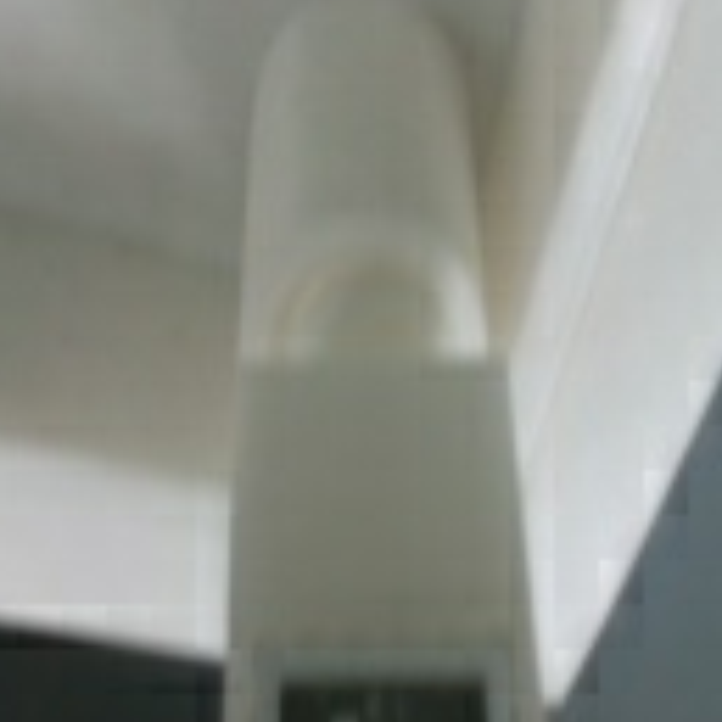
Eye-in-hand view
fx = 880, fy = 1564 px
In terms of distance to the camera, between point (668, 528) and point (53, 506) the larger belongs to point (668, 528).
Of point (612, 556) and point (702, 243), the more distant from the viewpoint is point (612, 556).
Point (568, 416) is at a depth of 121 mm.
Point (506, 400) is at a depth of 97 mm.
Looking through the camera, point (361, 288) is about 107 mm away.
The real-world distance between point (668, 528) and point (53, 506) is approximately 122 mm.
A straight line from point (506, 400) to point (702, 243) would be 28 mm long.
